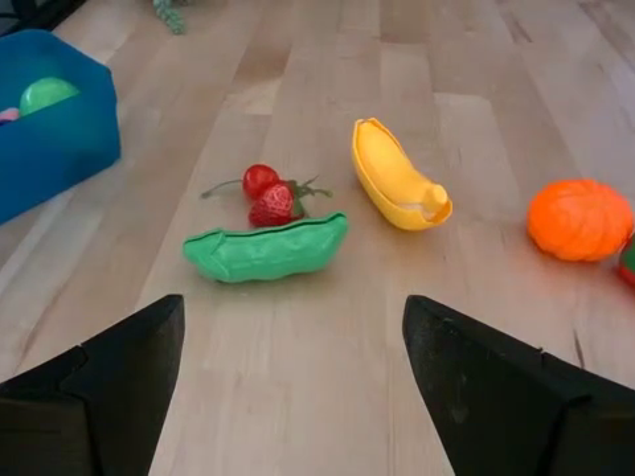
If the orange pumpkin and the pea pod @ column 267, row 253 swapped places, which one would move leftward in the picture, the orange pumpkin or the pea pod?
the orange pumpkin
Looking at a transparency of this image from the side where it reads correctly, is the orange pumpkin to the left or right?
right
